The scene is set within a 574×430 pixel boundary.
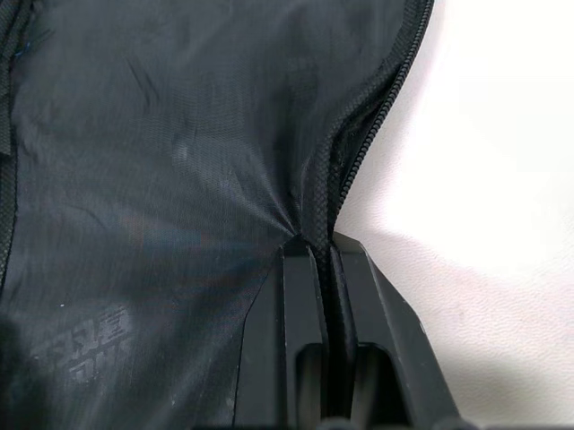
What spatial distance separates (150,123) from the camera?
13.1cm

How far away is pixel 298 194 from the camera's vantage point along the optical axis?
0.104m

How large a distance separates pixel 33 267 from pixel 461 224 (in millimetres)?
145

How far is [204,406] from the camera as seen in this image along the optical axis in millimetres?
91

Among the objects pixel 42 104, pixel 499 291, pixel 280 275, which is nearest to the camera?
pixel 280 275

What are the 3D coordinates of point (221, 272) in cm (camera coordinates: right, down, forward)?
(-1.8, 1.7, 10.6)

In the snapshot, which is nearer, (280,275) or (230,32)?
(280,275)

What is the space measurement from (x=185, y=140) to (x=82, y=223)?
1.85 inches

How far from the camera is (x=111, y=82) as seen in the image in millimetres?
145

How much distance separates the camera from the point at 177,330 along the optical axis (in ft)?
0.338

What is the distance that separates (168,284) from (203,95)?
69 millimetres

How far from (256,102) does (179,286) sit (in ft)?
0.217

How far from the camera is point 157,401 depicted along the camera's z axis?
96 millimetres

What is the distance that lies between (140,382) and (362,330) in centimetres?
7.2

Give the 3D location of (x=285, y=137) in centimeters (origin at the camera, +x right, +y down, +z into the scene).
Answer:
(0.1, -2.5, 11.3)

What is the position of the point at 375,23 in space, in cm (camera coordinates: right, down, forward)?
(3.2, -6.7, 12.2)

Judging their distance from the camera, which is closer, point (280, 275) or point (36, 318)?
point (280, 275)

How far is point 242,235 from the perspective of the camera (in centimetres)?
10.8

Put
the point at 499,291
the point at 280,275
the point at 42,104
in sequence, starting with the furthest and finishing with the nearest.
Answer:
1. the point at 42,104
2. the point at 499,291
3. the point at 280,275

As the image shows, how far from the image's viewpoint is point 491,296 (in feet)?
0.340

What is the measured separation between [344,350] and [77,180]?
0.386 ft

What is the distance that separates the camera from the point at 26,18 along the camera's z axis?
0.565ft

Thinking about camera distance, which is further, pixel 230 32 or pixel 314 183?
pixel 230 32
